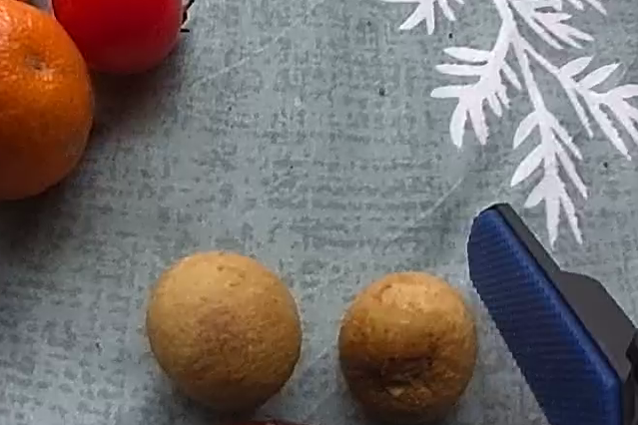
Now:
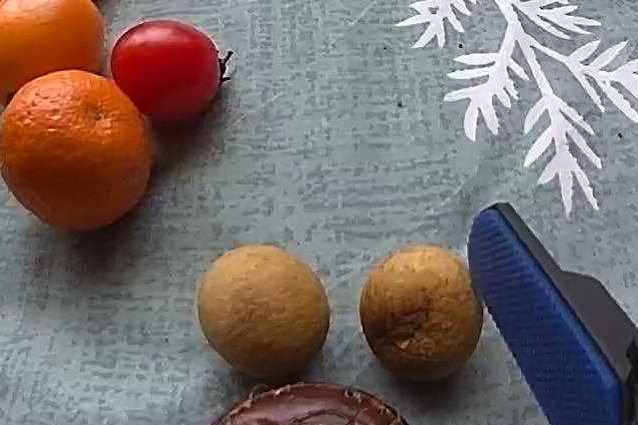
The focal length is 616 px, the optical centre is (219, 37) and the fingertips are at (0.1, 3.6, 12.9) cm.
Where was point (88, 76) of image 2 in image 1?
[27, 10]
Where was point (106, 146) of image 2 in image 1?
[46, 104]
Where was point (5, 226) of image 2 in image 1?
out of view
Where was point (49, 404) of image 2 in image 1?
out of view
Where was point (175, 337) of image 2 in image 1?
[107, 342]
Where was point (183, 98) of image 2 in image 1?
[136, 49]
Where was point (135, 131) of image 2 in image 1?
[80, 87]
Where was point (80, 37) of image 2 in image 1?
out of view
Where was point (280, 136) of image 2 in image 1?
[244, 110]
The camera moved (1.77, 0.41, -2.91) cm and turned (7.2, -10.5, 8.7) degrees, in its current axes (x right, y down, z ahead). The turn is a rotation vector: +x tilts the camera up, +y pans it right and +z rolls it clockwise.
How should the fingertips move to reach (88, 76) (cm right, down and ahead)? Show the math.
Match in image 1: (27, 10)
Lens distortion: small
Corrected for the turn = (27, 10) rotated by (-7.2, 10.5, -8.7) degrees = (149, 107)
Disparity in x = 149 - 88 = 61 px
Pixels from centre = 149 - 219 = -70 px
Depth = (focal length · move right - pixels from centre · move ahead) / disparity = (616 · 1.77 - (-70) · (-2.91)) / 61 = (1090.32 - 203.7) / 61 = 886.62 / 61 = 14.5 cm
Right of the camera = (x - centre x) · depth / focal length = (88 - 219) · 14.5 / 616 = -3.1 cm
Down from the camera = (y - centre y) · depth / focal length = (76 - 37) · 14.5 / 616 = 0.9 cm
Offset = (right, down, depth) - fingertips = (-3.1, 0.9, 14.5) - (0.1, 3.6, 12.9) = (-3.2, -2.7, 1.6) cm
Between the fingers? no
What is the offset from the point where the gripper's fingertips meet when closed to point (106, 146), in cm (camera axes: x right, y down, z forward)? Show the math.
Match in image 1: (46, 104)
Lens distortion: small
Corrected for the turn = (46, 104) rotated by (-7.2, 10.5, -8.7) degrees = (178, 197)
Disparity in x = 178 - 106 = 72 px
Pixels from centre = 178 - 219 = -41 px
Depth = (focal length · move right - pixels from centre · move ahead) / disparity = (616 · 1.77 - (-41) · (-2.91)) / 72 = (1090.32 - 119.31) / 72 = 971.01 / 72 = 13.5 cm
Right of the camera = (x - centre x) · depth / focal length = (106 - 219) · 13.5 / 616 = -2.5 cm
Down from the camera = (y - centre y) · depth / focal length = (146 - 37) · 13.5 / 616 = 2.4 cm
Offset = (right, down, depth) - fingertips = (-2.5, 2.4, 13.5) - (0.1, 3.6, 12.9) = (-2.6, -1.2, 0.6) cm
Between the fingers? maybe
